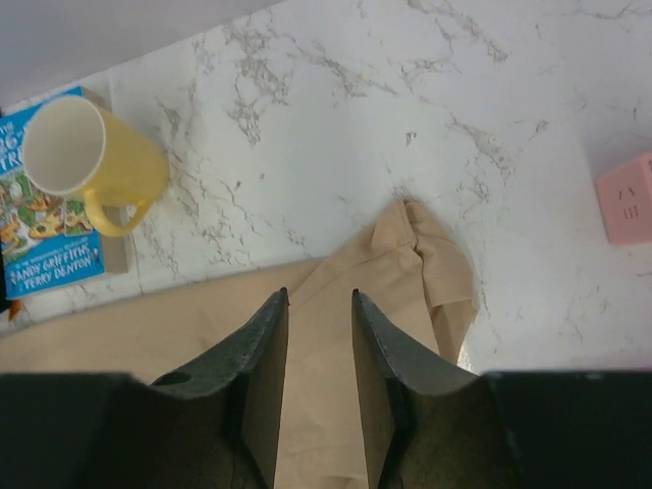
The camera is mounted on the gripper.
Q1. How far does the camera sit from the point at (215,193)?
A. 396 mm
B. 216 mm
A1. A

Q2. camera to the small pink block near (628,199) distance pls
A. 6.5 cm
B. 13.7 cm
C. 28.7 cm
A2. C

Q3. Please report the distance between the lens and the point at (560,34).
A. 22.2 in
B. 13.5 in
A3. B

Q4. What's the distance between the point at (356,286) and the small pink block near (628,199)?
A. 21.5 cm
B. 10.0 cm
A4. A

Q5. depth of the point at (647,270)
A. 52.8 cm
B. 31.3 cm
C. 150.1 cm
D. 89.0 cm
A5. B

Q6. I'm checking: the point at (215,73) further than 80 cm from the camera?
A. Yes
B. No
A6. B

